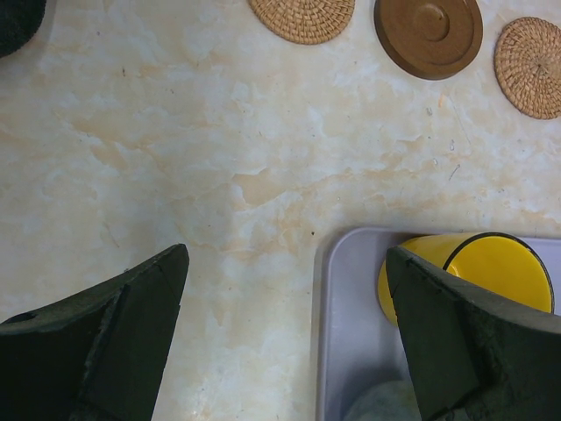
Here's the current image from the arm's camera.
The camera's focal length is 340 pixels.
Could you estimate how far the surface at x=415, y=85 is from the camera? Reply in plain English. Answer: The distance from the camera to the surface at x=415, y=85 is 316 millimeters.
Checking: how far is the lavender tray seen at x=346, y=333 from my camera right now? Reply in plain English. Answer: The z-distance from the camera to the lavender tray seen at x=346, y=333 is 276 millimeters.
From this vantage point, how far off is the surface at x=104, y=103? Reply in plain English. Answer: In this image, the depth of the surface at x=104, y=103 is roughly 255 millimeters.
